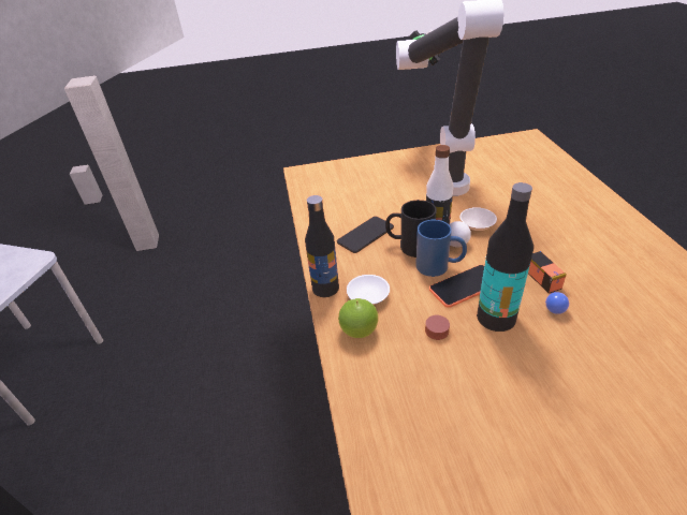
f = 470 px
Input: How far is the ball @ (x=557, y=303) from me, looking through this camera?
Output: 36.1 inches
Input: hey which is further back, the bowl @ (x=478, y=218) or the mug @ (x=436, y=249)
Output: The bowl
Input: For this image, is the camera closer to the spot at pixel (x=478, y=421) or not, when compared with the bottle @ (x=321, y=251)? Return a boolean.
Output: True
